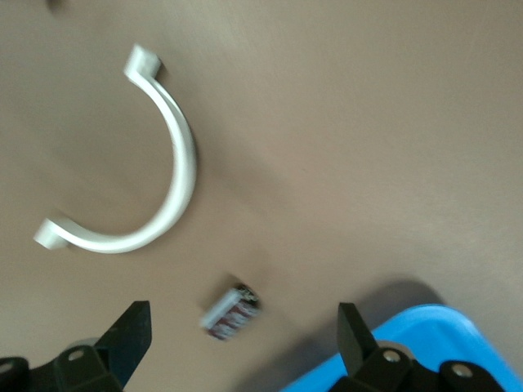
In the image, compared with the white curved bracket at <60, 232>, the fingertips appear lower.
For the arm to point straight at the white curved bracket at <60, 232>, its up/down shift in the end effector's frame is 2.2 cm up.
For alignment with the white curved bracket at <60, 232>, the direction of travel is left.
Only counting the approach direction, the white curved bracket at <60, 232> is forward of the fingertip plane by 12.1 cm.
